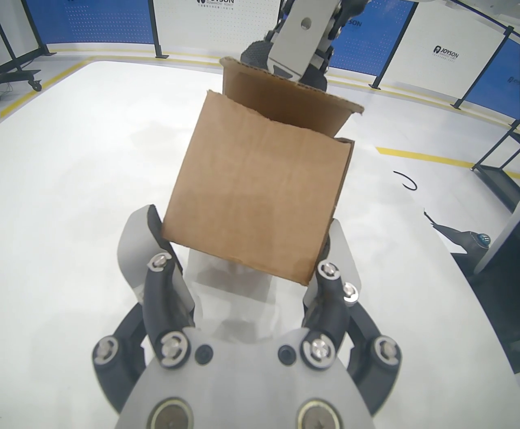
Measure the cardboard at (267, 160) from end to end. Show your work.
Physical size ≈ 8.9 cm
Opposite edges: (233, 261), (294, 83)
Apparent size = √((294 − 233)² + (261 − 83)²) = 188 px
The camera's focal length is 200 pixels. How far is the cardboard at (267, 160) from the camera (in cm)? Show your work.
Distance = focal length × physical size / apparent size = 200 × 8.9 / 188 = 9.5 cm
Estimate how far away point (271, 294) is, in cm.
15.5
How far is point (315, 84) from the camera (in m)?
0.124
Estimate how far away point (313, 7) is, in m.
0.094
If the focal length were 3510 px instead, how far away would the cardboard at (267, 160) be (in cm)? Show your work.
Distance = focal length × physical size / apparent size = 3510 × 8.9 / 188 = 166.2 cm
